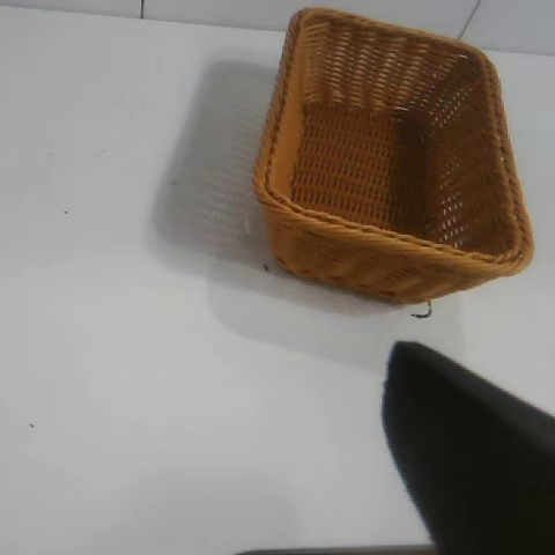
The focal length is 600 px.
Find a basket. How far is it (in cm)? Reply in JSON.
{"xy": [387, 250], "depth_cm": 39.1}
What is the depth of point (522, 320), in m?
0.48
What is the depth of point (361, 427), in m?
0.40
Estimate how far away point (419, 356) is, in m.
0.11
